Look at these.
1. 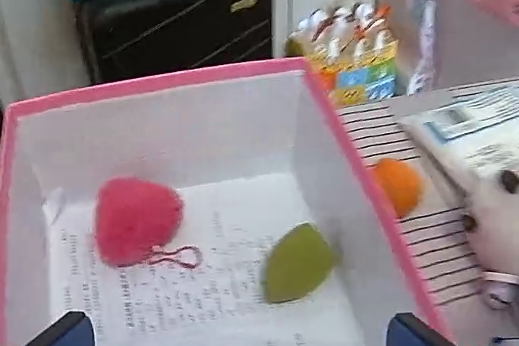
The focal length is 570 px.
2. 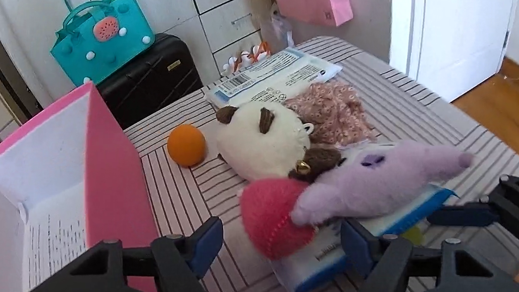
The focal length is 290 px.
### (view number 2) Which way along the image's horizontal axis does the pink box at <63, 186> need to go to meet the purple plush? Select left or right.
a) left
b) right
b)

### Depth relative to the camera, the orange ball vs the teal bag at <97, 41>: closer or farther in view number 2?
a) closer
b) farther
a)

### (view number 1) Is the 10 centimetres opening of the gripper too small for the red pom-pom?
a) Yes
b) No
b)

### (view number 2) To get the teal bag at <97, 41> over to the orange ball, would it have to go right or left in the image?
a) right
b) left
a)

